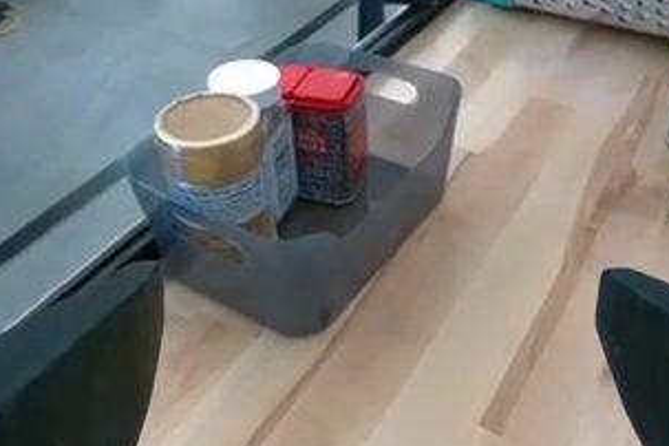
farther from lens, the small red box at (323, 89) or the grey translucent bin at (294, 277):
The small red box.
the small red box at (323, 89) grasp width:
0.047 metres.
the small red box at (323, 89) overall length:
0.082 metres.
